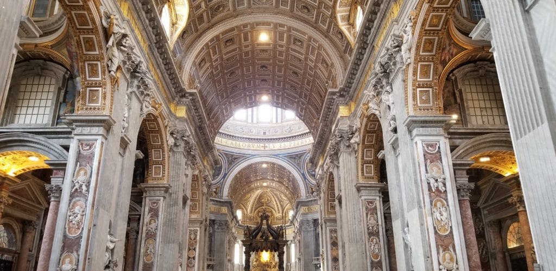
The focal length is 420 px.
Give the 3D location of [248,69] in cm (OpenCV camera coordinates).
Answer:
(-175, -386, 2494)

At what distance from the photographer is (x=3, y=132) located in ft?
40.9

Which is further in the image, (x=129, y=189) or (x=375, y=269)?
(x=375, y=269)

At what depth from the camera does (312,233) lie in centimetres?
3972

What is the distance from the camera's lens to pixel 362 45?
14336 mm

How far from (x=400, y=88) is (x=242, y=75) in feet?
50.5

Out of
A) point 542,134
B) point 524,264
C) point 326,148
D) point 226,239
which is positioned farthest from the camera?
point 226,239

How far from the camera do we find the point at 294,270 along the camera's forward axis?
158 feet

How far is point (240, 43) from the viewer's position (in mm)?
22094

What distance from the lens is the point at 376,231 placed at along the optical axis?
15750mm

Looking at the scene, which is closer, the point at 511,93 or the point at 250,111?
the point at 511,93

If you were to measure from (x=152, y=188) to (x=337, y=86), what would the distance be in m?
8.87

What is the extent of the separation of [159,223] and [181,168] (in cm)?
273

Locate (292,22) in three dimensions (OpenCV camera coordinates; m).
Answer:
(0.72, -5.43, 20.38)

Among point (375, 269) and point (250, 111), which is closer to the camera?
point (375, 269)

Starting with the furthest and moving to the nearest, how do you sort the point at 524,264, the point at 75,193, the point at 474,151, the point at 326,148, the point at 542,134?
the point at 326,148 → the point at 524,264 → the point at 474,151 → the point at 75,193 → the point at 542,134

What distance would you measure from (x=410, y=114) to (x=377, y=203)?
20.7 ft

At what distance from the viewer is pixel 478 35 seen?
21.3 ft

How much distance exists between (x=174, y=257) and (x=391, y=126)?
9.94 meters

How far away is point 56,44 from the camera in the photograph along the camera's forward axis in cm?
1167

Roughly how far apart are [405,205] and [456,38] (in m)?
4.67

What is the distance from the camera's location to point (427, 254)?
9367 millimetres

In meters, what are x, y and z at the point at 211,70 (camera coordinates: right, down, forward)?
(-3.54, -3.45, 22.48)
